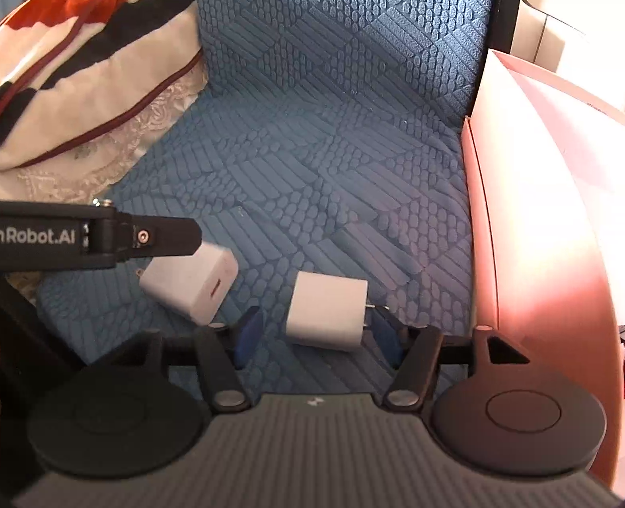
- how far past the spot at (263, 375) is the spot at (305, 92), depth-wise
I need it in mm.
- 175 millimeters
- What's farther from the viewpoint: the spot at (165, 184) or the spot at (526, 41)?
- the spot at (526, 41)
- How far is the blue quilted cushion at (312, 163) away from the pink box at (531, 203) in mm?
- 195 millimeters
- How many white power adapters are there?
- Two adapters
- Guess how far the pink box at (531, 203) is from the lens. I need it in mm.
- 129 millimeters
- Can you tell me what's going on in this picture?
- A dark robotic gripper is positioned over a blue textured surface, with its fingers around a small white adapter and a pink box off to the side.
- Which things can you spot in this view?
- I can see white plug adapters, a blue textured seat cover, a pink box, some patterned fabric and a dark gripper.
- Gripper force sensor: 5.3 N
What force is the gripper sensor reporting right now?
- The gripper force sensor reads 5.3 N.
